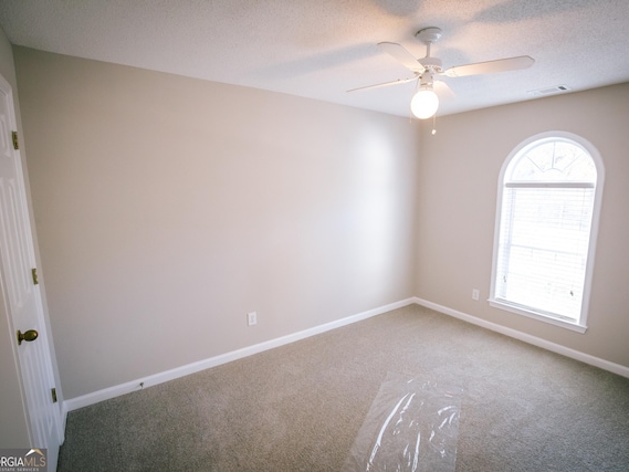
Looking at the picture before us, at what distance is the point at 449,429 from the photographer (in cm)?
213

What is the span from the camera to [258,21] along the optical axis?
173 cm

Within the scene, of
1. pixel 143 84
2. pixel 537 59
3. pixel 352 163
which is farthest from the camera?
pixel 352 163

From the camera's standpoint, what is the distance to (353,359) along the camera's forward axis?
3.08 metres

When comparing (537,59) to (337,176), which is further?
(337,176)

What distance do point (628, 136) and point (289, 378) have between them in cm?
356

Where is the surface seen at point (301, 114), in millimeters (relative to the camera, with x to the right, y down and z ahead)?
(-125, -1227, 3215)

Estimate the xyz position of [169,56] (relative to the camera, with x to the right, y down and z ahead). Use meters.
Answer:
(-0.99, -1.23, 2.24)

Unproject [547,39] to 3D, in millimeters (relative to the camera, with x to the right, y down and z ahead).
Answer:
(1396, -1174, 1822)

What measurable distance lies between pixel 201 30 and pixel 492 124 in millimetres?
3087

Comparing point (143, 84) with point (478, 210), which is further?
point (478, 210)

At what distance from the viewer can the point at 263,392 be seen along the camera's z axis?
103 inches

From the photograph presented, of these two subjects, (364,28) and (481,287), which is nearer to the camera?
(364,28)

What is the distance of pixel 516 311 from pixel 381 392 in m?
1.95

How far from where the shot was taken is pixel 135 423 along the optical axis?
230 cm

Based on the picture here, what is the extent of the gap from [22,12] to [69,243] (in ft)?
4.54

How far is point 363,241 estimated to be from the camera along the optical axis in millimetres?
3906

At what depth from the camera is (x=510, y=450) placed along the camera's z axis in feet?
6.38

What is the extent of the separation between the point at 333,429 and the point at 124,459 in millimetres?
1302

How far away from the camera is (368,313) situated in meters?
4.07

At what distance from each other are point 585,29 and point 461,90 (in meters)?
1.13

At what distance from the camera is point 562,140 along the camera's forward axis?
2.98 metres

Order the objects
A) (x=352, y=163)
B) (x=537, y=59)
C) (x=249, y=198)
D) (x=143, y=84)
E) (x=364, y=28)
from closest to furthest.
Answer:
(x=364, y=28)
(x=537, y=59)
(x=143, y=84)
(x=249, y=198)
(x=352, y=163)
